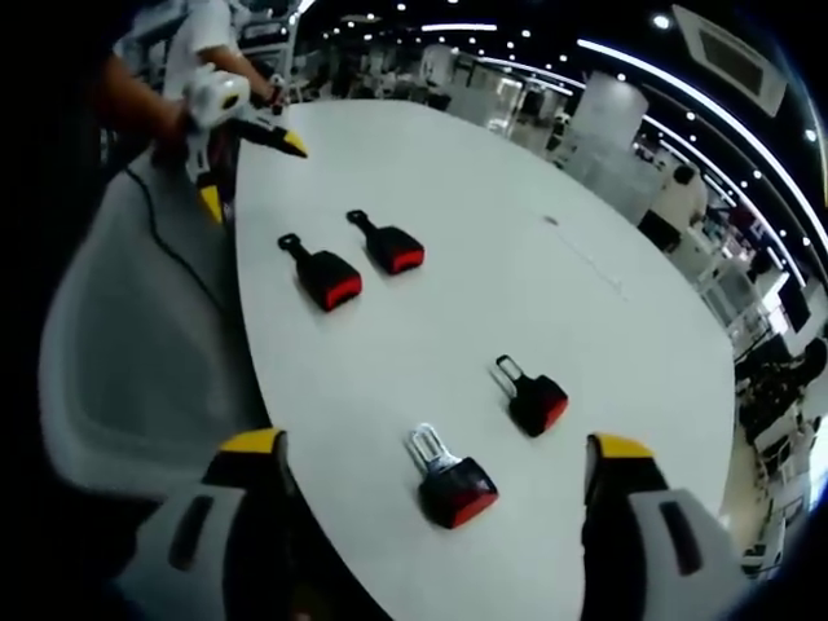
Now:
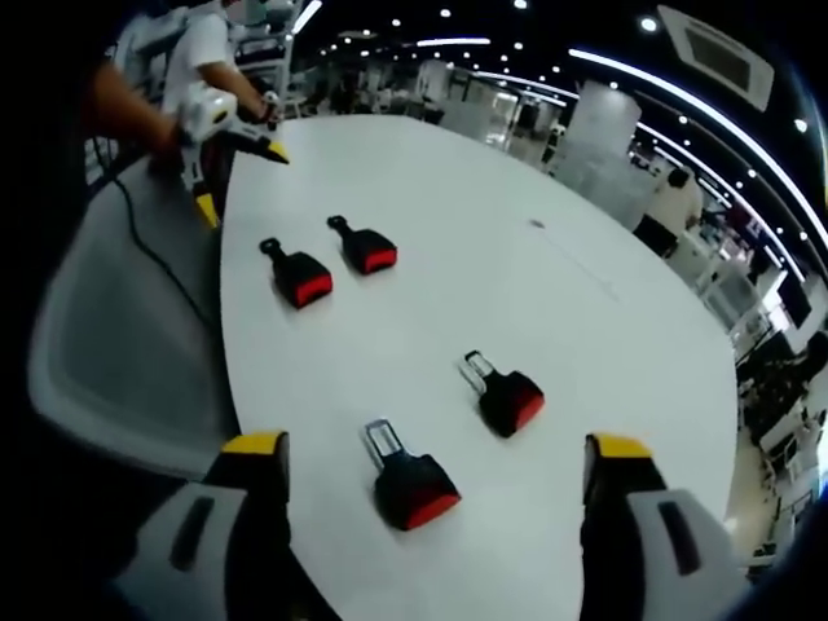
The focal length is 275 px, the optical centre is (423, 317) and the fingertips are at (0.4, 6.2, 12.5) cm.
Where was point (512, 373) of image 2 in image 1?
[540, 377]
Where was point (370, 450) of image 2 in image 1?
[413, 455]
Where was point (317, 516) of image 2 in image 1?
[361, 517]
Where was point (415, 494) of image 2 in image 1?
[459, 495]
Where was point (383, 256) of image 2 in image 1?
[411, 256]
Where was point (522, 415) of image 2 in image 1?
[550, 417]
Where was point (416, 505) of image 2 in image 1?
[460, 505]
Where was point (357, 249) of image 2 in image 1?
[382, 247]
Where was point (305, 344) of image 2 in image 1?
[338, 349]
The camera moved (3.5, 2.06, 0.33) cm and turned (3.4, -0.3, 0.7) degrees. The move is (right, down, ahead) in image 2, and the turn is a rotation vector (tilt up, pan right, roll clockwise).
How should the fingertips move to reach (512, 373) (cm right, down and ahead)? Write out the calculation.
In image 1: (540, 377)
Lens distortion: too large to triangulate
Estimated depth: about 24.6 cm
Right of the camera: about 8.5 cm
Down from the camera: about 5.3 cm
Offset = (right, down, depth) - fingertips = (8.5, 5.3, 24.6) - (0.4, 6.2, 12.5) = (8.1, -0.9, 12.1) cm
Would closing now pinch that exact spot? no
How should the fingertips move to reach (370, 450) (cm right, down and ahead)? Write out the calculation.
In image 1: (413, 455)
Lens distortion: too large to triangulate
Estimated depth: about 19.7 cm
Right of the camera: about -4.2 cm
Down from the camera: about 10.6 cm
Offset = (right, down, depth) - fingertips = (-4.2, 10.6, 19.7) - (0.4, 6.2, 12.5) = (-4.6, 4.4, 7.2) cm
Would closing now pinch that exact spot? no
